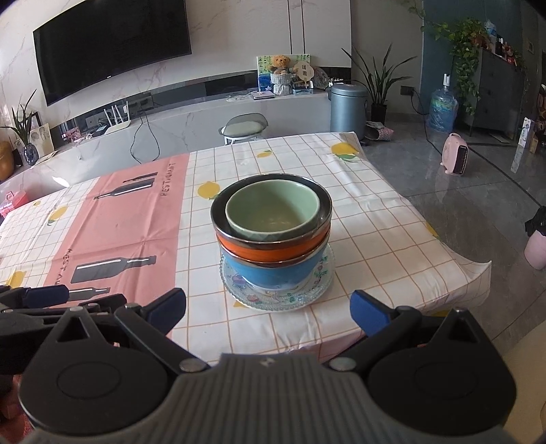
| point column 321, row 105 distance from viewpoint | 1.5m. |
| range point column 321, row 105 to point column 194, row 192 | 1.4m. |
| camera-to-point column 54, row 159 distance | 1.4m. |
